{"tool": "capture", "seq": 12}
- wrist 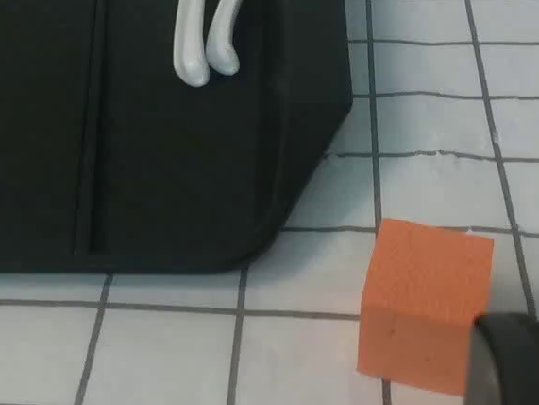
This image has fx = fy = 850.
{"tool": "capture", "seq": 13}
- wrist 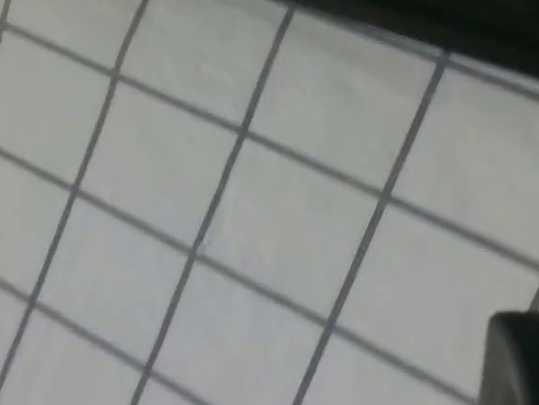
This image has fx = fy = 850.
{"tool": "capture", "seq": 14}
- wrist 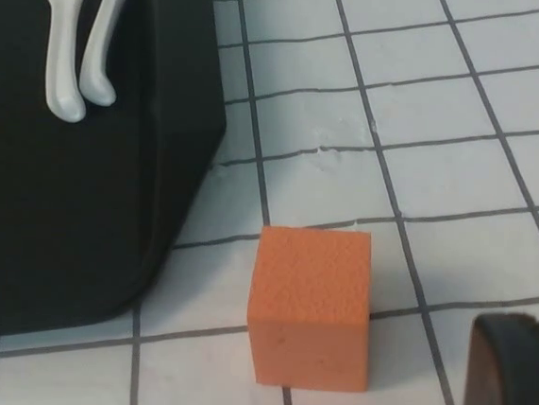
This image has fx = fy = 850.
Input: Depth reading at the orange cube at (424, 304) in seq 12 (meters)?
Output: Around 0.235 m
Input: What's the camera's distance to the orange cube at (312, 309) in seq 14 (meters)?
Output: Around 0.231 m
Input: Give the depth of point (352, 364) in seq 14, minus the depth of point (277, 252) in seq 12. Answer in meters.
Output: -0.053 m
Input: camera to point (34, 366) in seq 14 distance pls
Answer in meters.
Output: Around 0.265 m
